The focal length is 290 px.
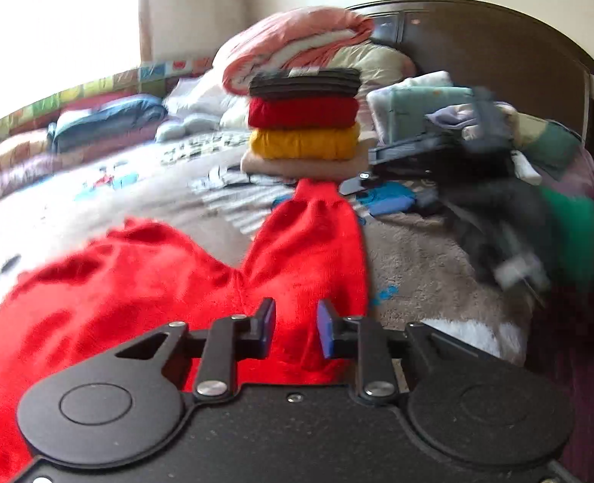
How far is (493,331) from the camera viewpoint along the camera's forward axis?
0.613 feet

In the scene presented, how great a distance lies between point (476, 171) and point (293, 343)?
202 millimetres

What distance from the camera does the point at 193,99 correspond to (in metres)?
1.16

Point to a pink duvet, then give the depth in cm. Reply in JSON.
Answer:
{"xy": [295, 39], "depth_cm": 77.9}

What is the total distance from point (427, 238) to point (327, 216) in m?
0.12

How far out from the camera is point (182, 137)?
976 mm

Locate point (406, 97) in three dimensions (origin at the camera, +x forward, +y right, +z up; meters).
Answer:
(0.483, 0.219, 0.287)

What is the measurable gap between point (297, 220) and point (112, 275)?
0.721 ft

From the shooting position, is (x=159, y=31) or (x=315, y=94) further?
(x=159, y=31)

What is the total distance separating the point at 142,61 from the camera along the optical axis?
1264 mm

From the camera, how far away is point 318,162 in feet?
1.52

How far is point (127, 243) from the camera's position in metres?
0.31

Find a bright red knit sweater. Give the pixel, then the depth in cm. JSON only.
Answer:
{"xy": [150, 284], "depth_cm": 24.7}

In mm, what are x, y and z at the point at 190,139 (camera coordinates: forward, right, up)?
(942, -390, 374)

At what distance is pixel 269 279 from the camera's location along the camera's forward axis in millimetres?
245

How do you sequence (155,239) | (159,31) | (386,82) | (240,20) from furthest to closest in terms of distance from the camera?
1. (240,20)
2. (159,31)
3. (386,82)
4. (155,239)

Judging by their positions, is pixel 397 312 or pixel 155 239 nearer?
pixel 397 312

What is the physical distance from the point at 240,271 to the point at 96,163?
0.96 metres

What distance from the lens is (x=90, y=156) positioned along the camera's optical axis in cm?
90.9

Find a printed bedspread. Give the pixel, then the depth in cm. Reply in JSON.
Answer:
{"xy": [143, 184], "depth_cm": 52.3}

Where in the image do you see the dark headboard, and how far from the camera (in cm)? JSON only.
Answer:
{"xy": [486, 39], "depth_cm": 61.6}
